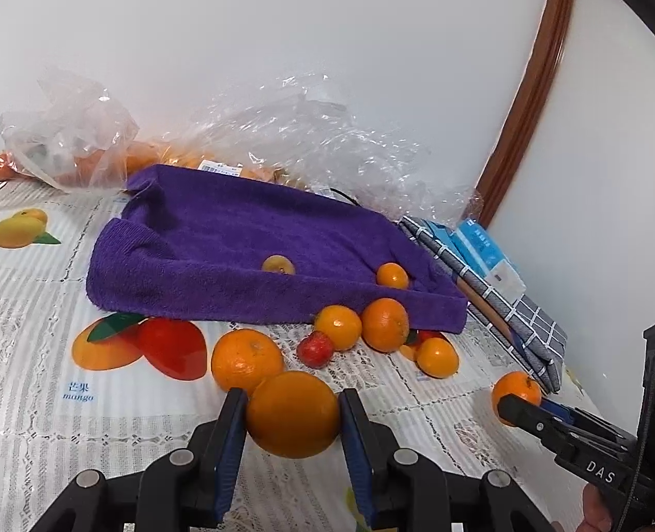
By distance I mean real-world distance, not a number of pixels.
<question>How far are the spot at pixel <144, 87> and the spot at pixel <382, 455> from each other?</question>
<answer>0.521m</answer>
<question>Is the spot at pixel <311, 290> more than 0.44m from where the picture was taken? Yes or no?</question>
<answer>No</answer>
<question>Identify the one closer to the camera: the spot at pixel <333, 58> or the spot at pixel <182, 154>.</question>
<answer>The spot at pixel <182, 154></answer>
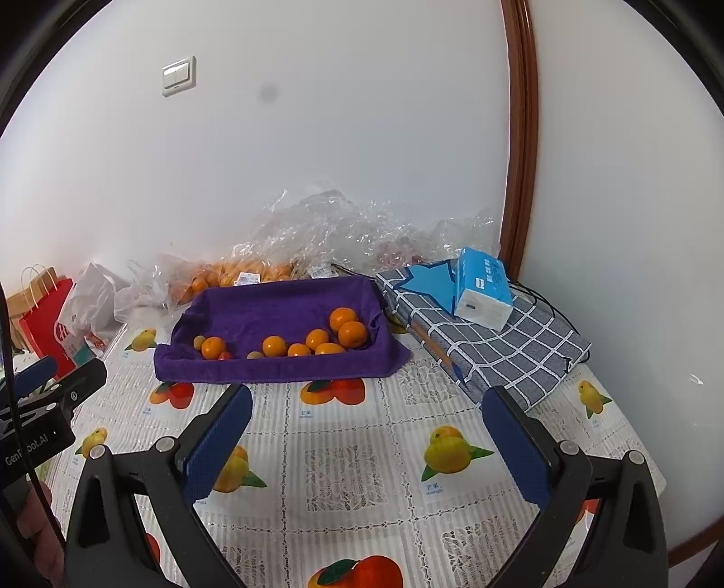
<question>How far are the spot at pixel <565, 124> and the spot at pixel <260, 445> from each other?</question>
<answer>0.791m</answer>
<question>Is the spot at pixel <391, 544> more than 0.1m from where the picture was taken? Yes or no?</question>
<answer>Yes</answer>
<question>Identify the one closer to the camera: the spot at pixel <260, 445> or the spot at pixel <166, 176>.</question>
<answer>The spot at pixel <260, 445></answer>
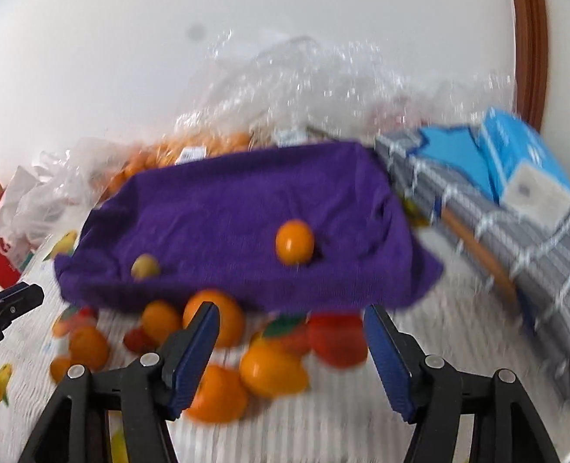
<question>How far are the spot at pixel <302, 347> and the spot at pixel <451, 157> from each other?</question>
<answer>0.249m</answer>
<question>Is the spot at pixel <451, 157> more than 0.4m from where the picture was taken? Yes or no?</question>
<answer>No</answer>
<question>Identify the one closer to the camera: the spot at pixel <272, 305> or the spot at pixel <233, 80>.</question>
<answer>The spot at pixel <272, 305></answer>
